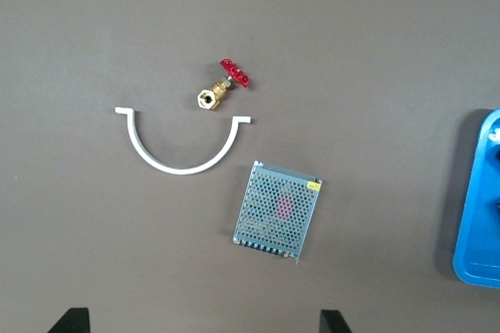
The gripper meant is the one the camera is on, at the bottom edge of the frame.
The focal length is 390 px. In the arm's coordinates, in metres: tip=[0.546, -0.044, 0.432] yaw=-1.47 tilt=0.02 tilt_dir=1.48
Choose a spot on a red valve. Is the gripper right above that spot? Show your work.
Red valve: pixel (236, 73)
Spot straight below the gripper: (229, 200)
Error right in the image ≈ 0.015 m
Error up in the image ≈ 0.181 m
Image right, in the arm's axes = (cos(yaw), sin(yaw)) = (cos(-1.47), sin(-1.47)) = (0.101, -0.995)
Image up, in the arm's axes = (-sin(yaw), cos(yaw)) = (0.995, 0.101)
Move = error right × image right + error up × image up = 0.015 × (0.101, -0.995) + 0.181 × (0.995, 0.101) = (0.182, 0.003) m
Goal = tip + move = (0.546, -0.044) + (0.182, 0.003) = (0.728, -0.041) m
Length of the move = √(0.182² + 0.003²) = 0.182 m
Lined up (within 0.02 m)? 0.182 ≥ 0.02, so no
